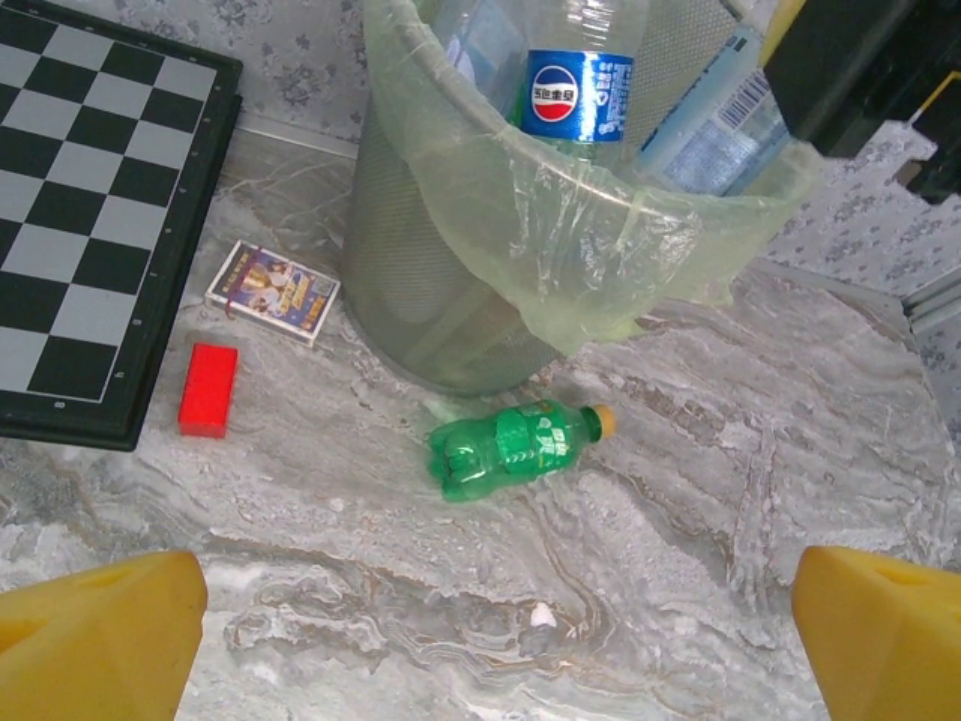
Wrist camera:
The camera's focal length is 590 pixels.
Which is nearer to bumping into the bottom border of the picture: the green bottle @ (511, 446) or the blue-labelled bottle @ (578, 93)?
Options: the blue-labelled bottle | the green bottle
the green bottle
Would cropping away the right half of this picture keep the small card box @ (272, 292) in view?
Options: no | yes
yes
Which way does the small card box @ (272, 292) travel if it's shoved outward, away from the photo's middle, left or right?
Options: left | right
left
